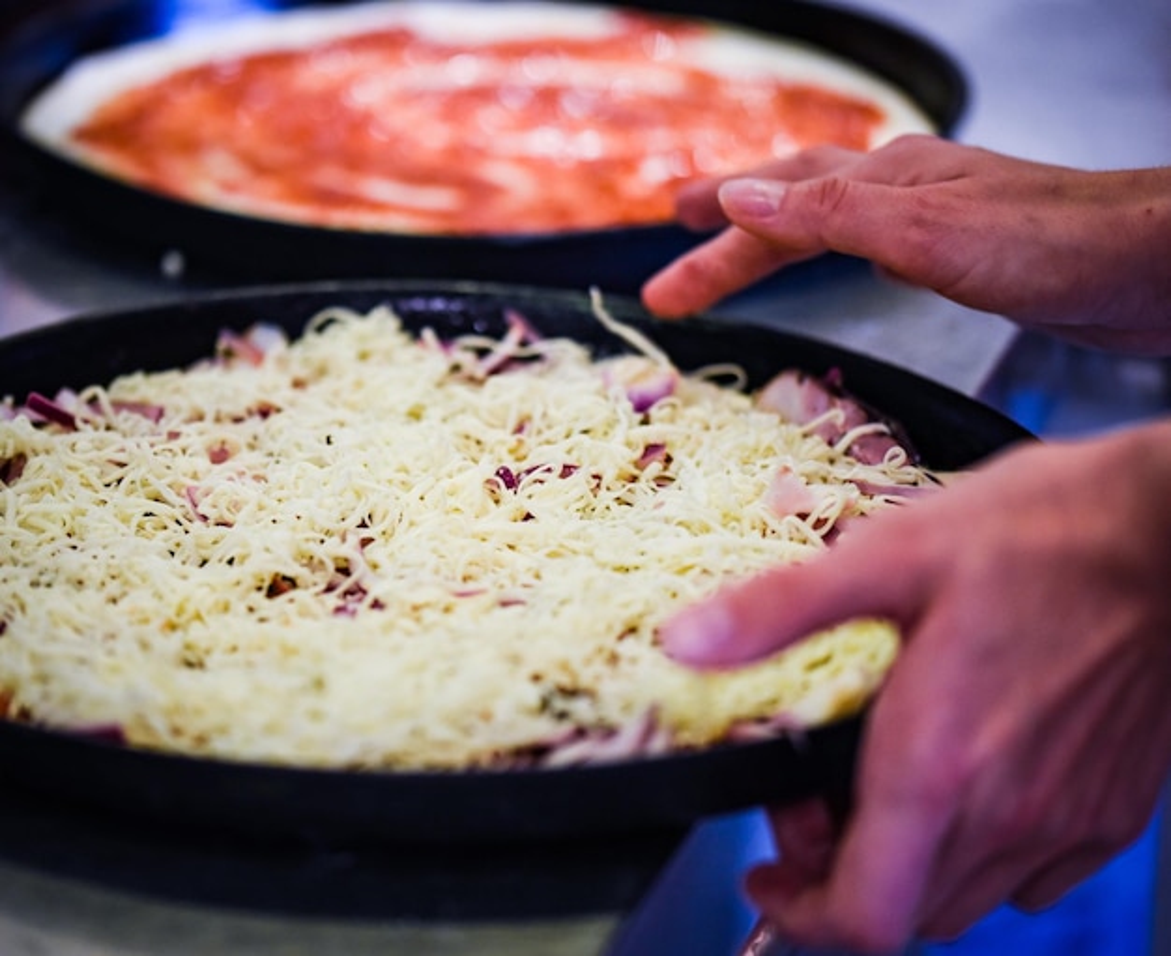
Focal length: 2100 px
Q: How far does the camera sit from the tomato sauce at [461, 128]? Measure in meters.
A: 0.703m
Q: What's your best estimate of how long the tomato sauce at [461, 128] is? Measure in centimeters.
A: 27.0cm
